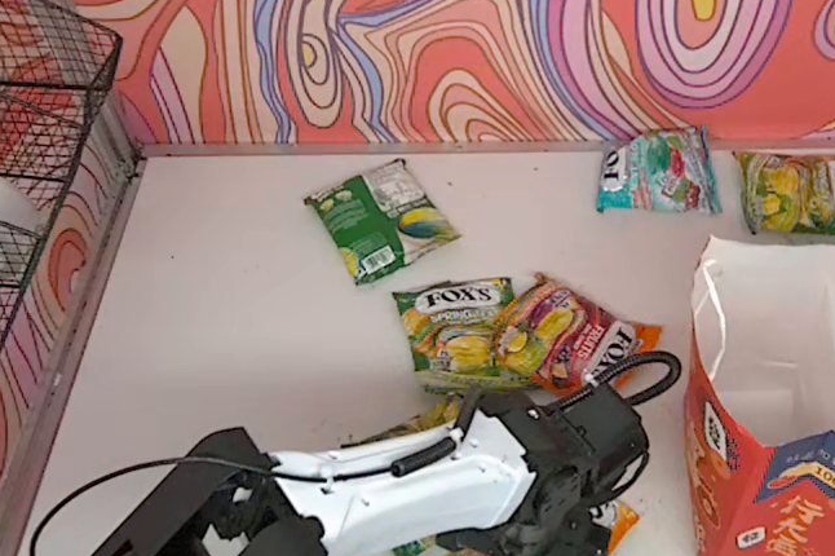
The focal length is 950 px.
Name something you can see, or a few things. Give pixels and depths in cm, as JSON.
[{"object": "dark green snack bag", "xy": [378, 219], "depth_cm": 113.5}, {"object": "teal mint snack bag", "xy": [652, 173], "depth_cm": 116.9}]
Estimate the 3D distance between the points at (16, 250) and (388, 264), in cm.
42.9
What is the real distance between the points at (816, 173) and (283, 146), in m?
0.691
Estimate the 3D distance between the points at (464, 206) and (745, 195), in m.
0.346
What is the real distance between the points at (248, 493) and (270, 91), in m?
0.803
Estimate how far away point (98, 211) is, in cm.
122.1
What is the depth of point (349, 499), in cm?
50.2
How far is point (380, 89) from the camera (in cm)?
121.2
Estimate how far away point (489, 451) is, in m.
0.596
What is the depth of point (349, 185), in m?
1.152
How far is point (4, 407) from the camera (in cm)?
99.7
